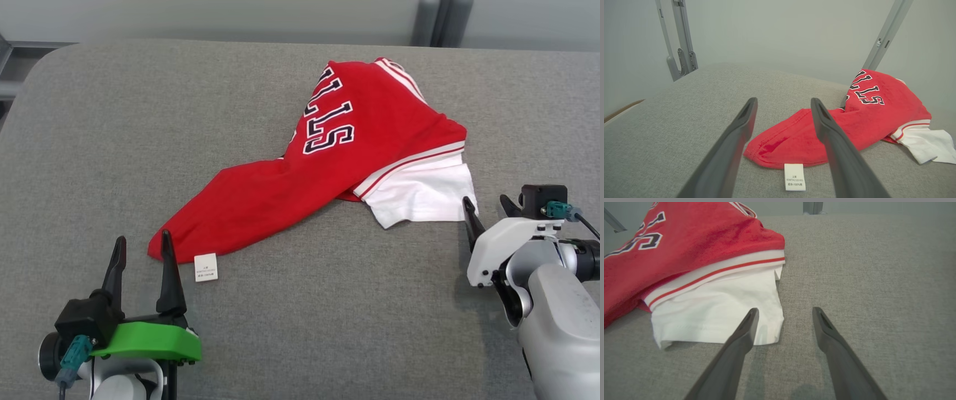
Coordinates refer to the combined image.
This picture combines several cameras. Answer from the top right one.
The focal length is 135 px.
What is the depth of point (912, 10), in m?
0.532
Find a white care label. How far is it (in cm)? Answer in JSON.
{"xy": [794, 176], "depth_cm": 17.3}
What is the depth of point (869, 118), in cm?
23.6
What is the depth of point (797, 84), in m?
0.379
